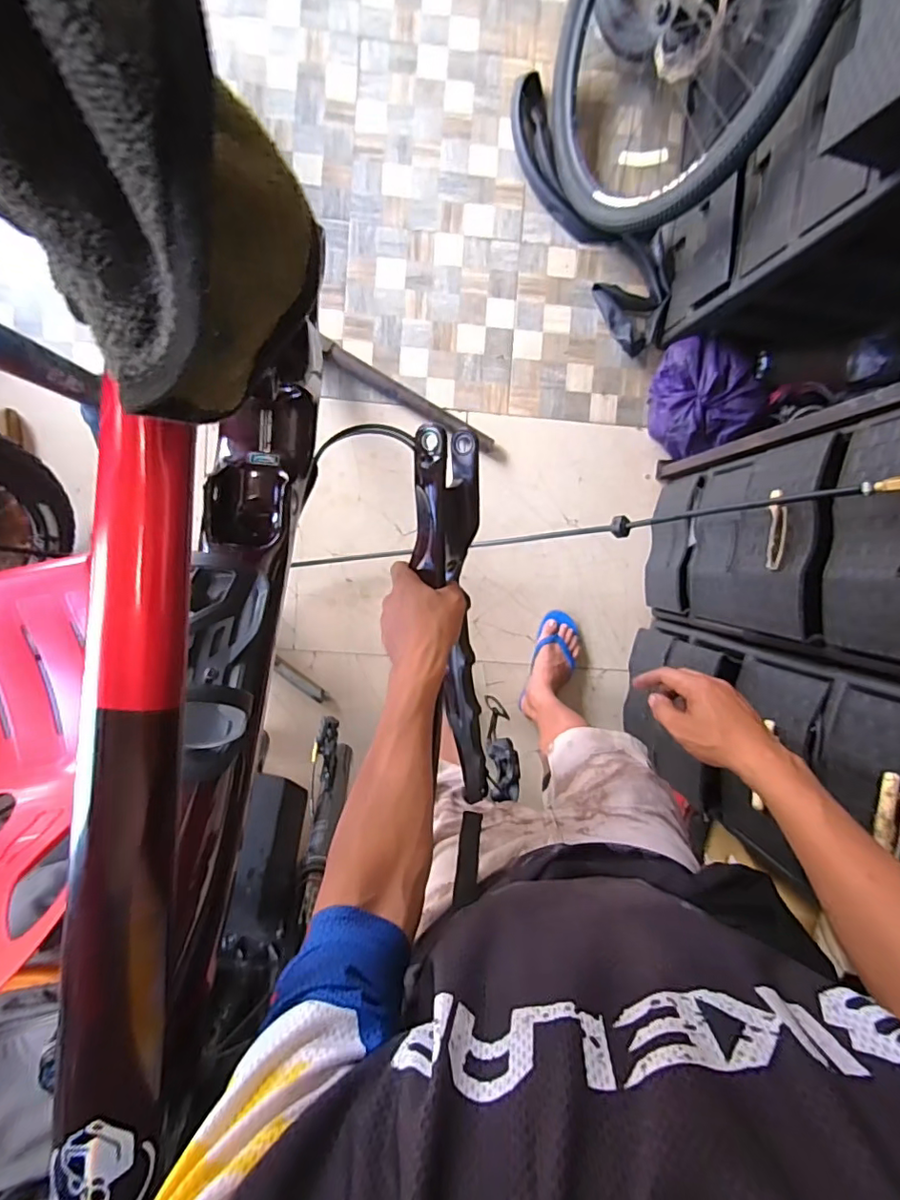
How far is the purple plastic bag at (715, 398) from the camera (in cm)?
128.5
